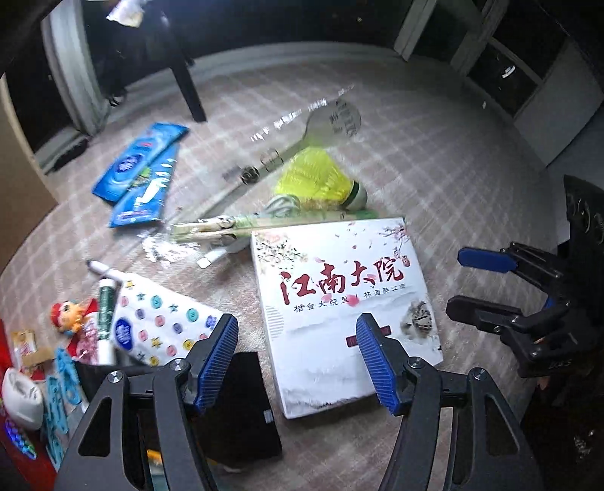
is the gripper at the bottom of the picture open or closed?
it's open
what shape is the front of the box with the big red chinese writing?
roughly square
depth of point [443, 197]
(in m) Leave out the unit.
0.242
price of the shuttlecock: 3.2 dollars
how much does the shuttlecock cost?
3.2 dollars
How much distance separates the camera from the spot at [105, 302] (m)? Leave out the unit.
0.125
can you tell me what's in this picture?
a robot gripper with blue pads is over a checked surface with a white box with red chinese writing, a yellow shuttlecock, blue packets, a patterned pouch and other small items, and another gripper is on the right.
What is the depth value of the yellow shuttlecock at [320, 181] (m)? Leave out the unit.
0.186
